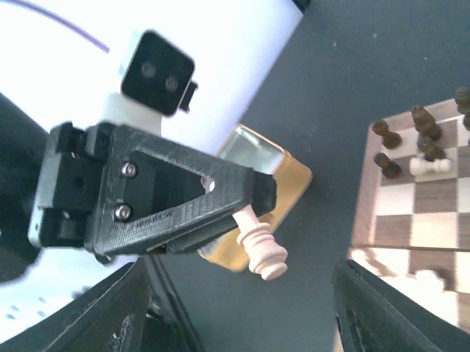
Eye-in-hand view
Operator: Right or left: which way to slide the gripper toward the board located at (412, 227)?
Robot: The board located at (412, 227)? right.
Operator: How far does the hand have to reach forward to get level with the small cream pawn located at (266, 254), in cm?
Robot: About 1.8 cm.
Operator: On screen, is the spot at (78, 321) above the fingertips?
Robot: No.
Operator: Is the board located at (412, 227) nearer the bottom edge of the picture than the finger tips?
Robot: No.
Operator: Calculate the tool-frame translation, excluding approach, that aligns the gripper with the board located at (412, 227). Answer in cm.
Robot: The in-plane displacement from the gripper axis to the board located at (412, 227) amounts to 14.1 cm to the right and 6.6 cm down.
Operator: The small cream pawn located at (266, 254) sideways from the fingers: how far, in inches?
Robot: For the small cream pawn located at (266, 254): 0.4 in to the right.
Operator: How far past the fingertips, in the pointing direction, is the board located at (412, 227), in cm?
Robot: I'd say 12.0 cm.
